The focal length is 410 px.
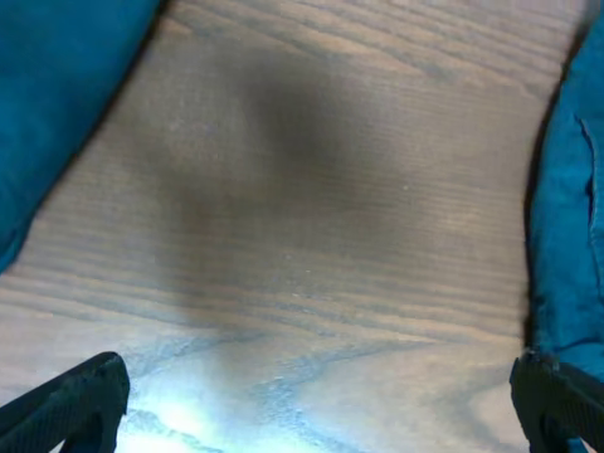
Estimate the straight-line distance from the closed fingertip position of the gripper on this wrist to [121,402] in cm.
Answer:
4.6

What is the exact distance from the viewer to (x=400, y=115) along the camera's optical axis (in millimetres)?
275

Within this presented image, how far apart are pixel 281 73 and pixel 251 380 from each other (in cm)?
19.0

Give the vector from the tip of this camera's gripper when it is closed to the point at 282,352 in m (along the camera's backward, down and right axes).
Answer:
(-0.141, 0.039, -0.015)

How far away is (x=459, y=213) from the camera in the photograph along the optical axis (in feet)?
0.88

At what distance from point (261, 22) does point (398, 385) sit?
0.25m

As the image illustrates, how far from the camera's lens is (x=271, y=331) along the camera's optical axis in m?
0.24

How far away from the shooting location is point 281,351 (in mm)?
236

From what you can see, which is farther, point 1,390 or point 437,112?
point 437,112

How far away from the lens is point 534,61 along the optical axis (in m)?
0.30

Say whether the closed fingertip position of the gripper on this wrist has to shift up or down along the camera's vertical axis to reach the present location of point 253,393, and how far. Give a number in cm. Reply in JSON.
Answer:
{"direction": "down", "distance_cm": 6.0}

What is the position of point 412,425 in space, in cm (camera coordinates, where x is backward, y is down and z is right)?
(-24.0, 11.9, 6.6)

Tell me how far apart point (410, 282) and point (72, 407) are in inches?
8.26

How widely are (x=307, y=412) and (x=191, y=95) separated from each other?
0.20 meters

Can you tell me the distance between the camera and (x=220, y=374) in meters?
0.23

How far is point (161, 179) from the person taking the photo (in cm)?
24.4

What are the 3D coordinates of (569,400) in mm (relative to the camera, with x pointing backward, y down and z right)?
(-71, 32, 48)

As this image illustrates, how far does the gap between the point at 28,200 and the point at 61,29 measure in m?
0.09

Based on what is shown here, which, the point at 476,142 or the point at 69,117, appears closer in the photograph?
the point at 69,117

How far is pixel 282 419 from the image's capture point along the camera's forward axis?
0.754ft

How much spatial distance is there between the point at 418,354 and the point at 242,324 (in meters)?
0.11

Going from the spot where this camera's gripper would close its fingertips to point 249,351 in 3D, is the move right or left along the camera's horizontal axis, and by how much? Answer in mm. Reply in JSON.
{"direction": "left", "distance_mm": 33}

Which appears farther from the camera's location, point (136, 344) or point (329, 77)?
point (329, 77)

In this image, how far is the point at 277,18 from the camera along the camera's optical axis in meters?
0.27

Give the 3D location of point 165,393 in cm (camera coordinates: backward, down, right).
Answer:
(-22.4, 9.0, -7.4)
